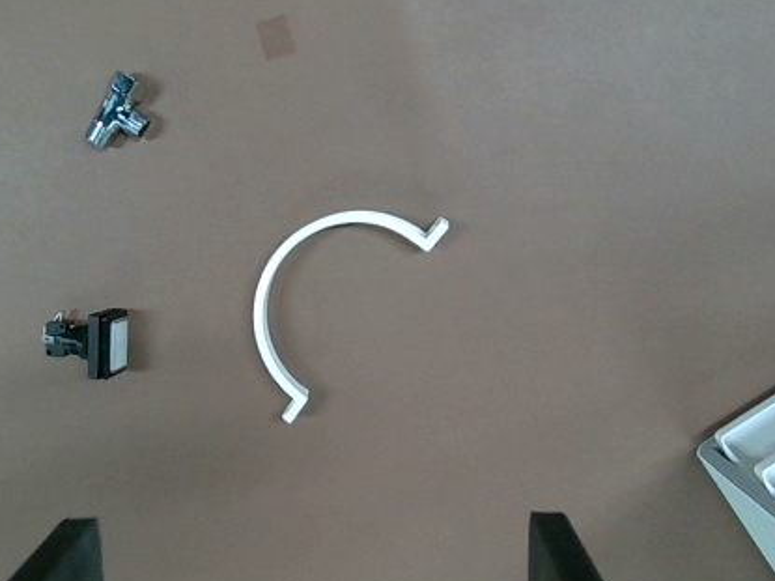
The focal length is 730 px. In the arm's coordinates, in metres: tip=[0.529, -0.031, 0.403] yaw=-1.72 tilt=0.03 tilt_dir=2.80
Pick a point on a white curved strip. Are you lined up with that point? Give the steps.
White curved strip: pixel (348, 219)
Spot straight below the gripper: (355, 272)
Gap right in the image ≈ -0.004 m
Gap up in the image ≈ 0.043 m
Image right, in the arm's axes = (cos(yaw), sin(yaw)) = (cos(-1.72), sin(-1.72)) = (-0.149, -0.989)
Image up, in the arm's axes = (-sin(yaw), cos(yaw)) = (0.989, -0.149)
Move = gap right × image right + gap up × image up = -0.004 × (-0.149, -0.989) + 0.043 × (0.989, -0.149) = (0.043, -0.002) m
Goal = tip + move = (0.529, -0.031) + (0.043, -0.002) = (0.572, -0.033) m
Length of the move = √(0.043² + (-0.002)²) = 0.043 m
Lined up (within 0.02 m)? 0.043 ≥ 0.02, so no
